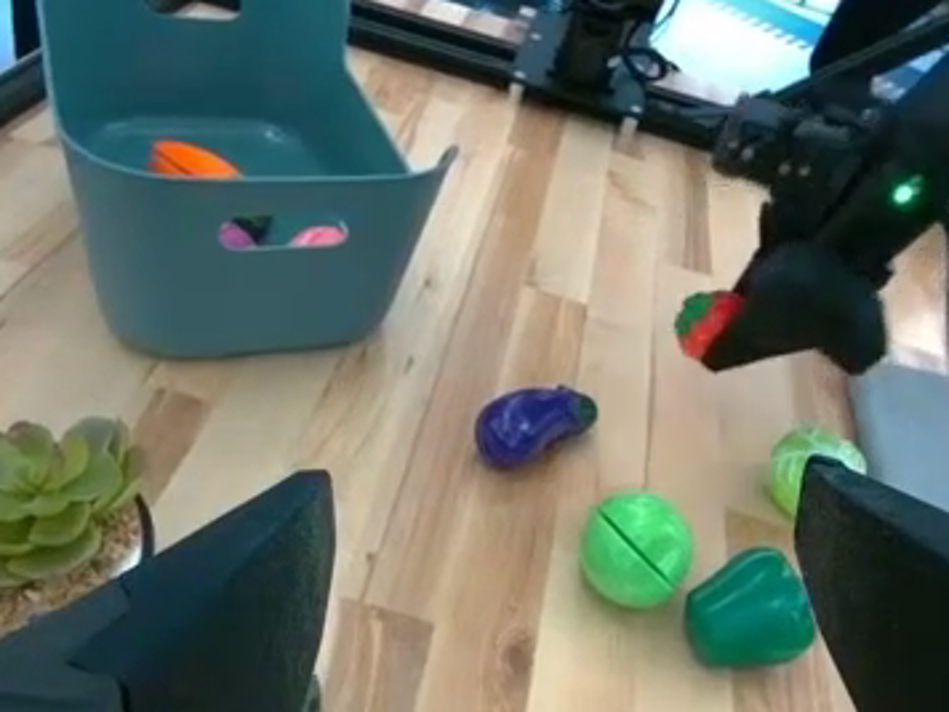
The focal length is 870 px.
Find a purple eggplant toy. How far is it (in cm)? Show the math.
Pixel: (539, 414)
Opposite edges: (518, 390), (548, 450)
Apparent span = √((548 - 518)² + (450 - 390)²) = 67 px
Physical span ≈ 3.3 cm
Distance from the camera = focal length · physical span / apparent span = 870 · 3.3 / 67 = 42.9 cm
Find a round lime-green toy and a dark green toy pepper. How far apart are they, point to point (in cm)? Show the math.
Round lime-green toy: pixel (635, 548), depth ≈ 37.1 cm
Dark green toy pepper: pixel (747, 606), depth ≈ 36.6 cm
Gap across the image ≈ 5.3 cm
Depth gap = 37.1 - 36.6 = 0.5 cm
Distance = √(gap across the image² + depth gap²) = √(5.3² + 0.5²) = 5.3 cm
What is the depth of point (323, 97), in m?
0.597
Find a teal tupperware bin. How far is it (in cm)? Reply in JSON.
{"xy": [233, 86], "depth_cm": 60.5}
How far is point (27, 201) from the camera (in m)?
0.516
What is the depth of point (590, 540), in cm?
38.2
